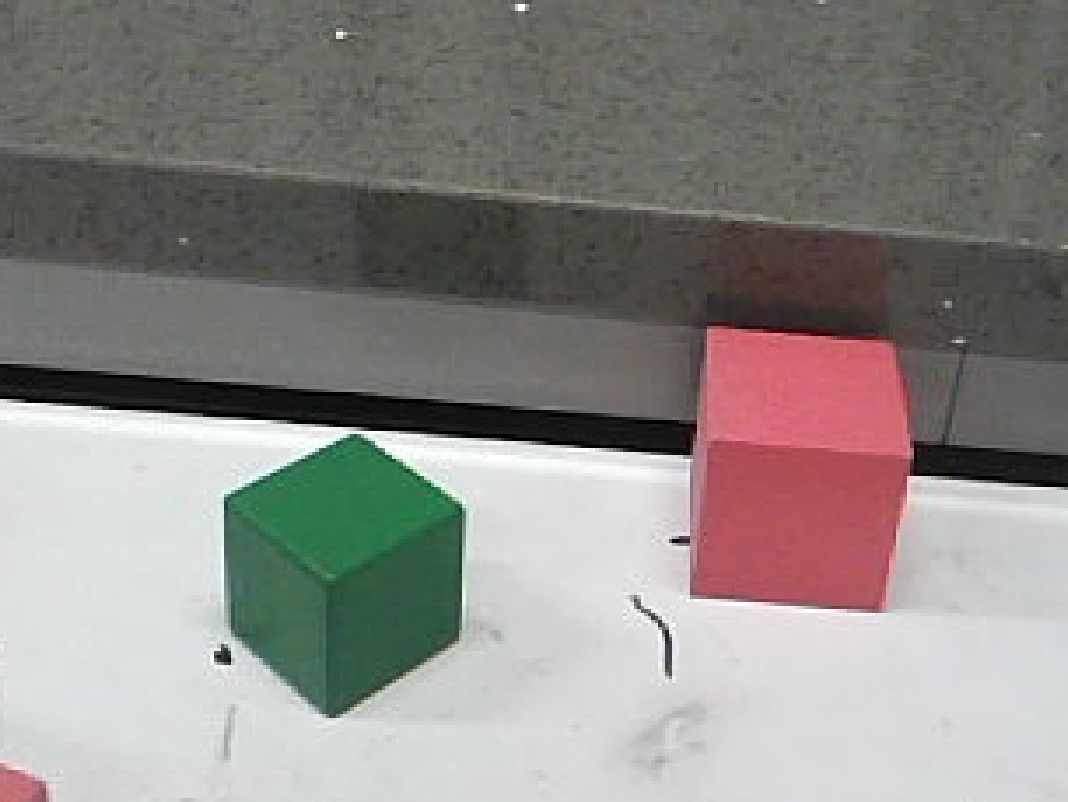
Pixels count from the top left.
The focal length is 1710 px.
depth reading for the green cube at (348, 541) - 45.6 centimeters.
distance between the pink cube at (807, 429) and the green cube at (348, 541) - 13.5 centimeters.
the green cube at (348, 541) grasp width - 7.2 centimeters.
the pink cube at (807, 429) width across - 6.1 centimeters.
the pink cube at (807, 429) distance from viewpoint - 49.6 centimeters.
